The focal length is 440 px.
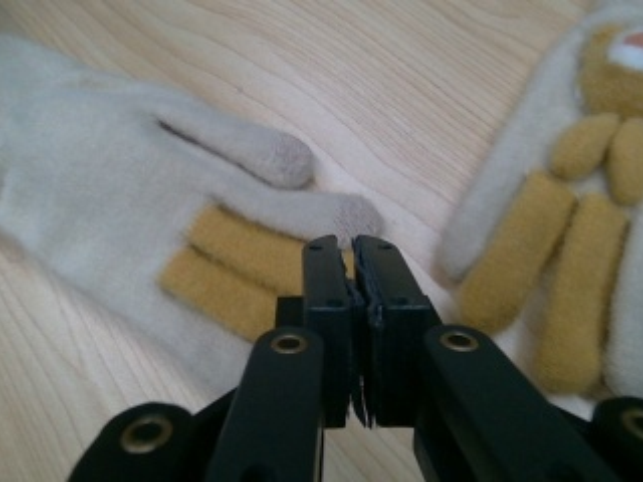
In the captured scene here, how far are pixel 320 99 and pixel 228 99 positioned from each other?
41mm

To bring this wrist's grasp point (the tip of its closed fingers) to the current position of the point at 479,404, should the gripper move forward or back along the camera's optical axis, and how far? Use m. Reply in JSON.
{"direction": "back", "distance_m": 0.057}

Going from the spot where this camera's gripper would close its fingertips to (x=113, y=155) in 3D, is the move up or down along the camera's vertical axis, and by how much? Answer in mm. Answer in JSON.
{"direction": "up", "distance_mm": 37}

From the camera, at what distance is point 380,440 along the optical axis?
13.7 cm

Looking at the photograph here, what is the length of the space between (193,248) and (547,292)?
0.406 feet

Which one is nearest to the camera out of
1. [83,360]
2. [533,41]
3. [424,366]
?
[424,366]

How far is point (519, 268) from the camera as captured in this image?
0.15 meters

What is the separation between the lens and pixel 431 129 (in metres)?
0.18

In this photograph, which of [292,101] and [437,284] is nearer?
[437,284]

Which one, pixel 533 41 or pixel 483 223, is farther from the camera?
pixel 533 41

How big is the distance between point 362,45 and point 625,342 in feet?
0.52

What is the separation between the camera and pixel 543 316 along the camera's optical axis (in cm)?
14.9

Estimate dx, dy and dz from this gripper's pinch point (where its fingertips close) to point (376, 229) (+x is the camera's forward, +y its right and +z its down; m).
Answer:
(0.050, 0.015, -0.011)

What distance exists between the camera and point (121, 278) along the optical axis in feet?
0.51

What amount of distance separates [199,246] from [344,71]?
0.10m

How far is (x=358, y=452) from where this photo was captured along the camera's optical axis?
0.14 metres

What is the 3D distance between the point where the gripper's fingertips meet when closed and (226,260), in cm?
5.2

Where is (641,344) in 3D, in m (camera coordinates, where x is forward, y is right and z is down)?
(0.143, 0.103, 0.033)

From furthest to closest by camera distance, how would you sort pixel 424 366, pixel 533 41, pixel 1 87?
pixel 533 41, pixel 1 87, pixel 424 366

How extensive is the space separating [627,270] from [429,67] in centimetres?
11.3

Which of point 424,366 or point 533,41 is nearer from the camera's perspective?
point 424,366

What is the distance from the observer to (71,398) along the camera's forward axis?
0.471 feet

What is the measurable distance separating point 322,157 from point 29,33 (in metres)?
0.17

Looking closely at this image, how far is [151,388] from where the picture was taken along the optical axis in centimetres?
14.4

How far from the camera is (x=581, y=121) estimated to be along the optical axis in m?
0.16

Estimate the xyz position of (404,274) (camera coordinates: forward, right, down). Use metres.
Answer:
(0.084, 0.016, 0.006)

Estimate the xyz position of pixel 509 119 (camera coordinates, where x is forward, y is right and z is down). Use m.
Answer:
(0.175, 0.075, -0.048)
